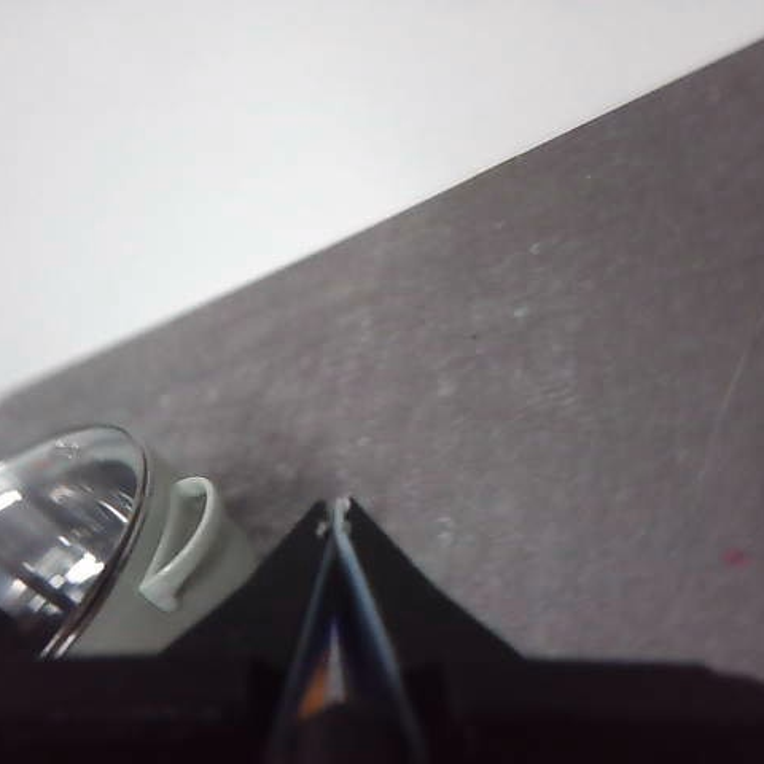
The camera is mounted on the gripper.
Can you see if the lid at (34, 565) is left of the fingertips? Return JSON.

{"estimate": true}

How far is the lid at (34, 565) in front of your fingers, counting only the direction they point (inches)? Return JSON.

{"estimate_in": 11.8}

